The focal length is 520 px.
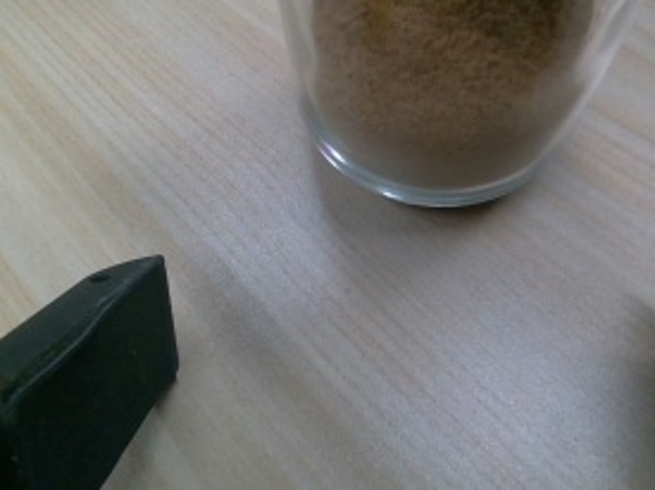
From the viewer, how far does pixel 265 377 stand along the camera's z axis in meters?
0.132

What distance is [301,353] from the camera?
134 millimetres

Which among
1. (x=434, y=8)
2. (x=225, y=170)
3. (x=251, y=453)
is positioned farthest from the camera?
(x=225, y=170)

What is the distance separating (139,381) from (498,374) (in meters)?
0.084

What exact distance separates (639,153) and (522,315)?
6.9 cm

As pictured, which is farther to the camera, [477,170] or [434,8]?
[477,170]

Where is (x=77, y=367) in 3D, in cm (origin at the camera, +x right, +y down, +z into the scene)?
(-3.2, 1.6, 7.0)

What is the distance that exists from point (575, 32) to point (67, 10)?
18.5 cm

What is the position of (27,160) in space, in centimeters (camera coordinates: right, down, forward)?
(-9.3, -2.6, 17.0)

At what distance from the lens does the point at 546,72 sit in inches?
3.99

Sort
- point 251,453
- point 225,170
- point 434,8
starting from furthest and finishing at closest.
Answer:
point 225,170, point 251,453, point 434,8

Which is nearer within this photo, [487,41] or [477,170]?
[487,41]

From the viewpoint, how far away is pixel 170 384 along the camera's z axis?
128mm

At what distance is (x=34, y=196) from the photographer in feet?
0.535

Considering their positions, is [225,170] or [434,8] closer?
[434,8]

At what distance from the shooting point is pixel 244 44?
0.187 metres

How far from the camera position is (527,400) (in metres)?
0.123

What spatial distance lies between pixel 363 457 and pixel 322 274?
0.048 m

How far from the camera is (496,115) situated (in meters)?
0.110

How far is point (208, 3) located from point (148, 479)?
163 mm

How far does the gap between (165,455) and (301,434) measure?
32mm

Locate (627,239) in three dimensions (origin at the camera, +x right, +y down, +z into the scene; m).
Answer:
(0.086, -0.002, 0.140)

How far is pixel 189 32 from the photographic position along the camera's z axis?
0.192 metres
